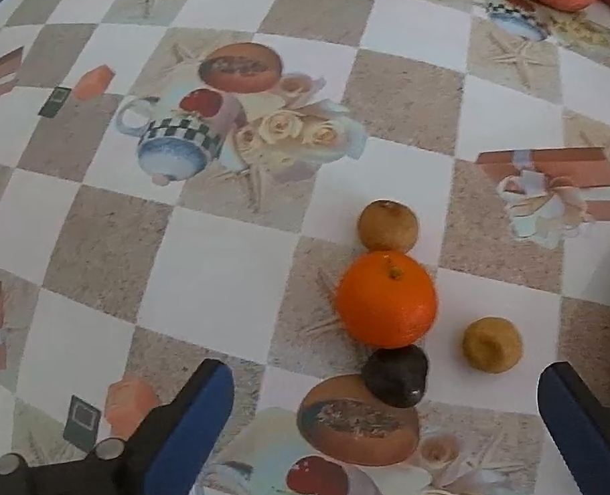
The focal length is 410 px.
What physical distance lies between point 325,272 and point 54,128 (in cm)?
20.2

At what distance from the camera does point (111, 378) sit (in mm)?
176

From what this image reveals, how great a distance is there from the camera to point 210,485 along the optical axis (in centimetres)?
15.8

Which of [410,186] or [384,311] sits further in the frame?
[410,186]

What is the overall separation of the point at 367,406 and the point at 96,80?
25.5 centimetres

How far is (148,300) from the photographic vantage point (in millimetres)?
188

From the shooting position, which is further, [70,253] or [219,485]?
[70,253]

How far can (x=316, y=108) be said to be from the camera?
0.216m

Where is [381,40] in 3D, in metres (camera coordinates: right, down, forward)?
(0.043, -0.129, 0.229)

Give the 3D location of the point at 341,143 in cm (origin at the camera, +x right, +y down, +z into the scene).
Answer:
(1.8, -5.4, 20.7)

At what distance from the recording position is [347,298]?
6.13 inches

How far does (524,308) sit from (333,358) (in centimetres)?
9.4

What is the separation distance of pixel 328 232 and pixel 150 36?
7.51 inches

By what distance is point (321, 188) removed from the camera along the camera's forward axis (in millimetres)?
201

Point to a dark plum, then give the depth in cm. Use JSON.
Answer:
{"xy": [396, 375], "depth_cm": 15.4}

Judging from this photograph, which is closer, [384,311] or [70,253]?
[384,311]

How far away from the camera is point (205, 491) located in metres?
0.157

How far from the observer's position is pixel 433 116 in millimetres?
210

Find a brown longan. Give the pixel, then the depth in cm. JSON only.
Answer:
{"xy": [389, 225], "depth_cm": 16.9}

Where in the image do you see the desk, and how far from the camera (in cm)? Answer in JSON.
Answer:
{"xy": [215, 245], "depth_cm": 19.4}
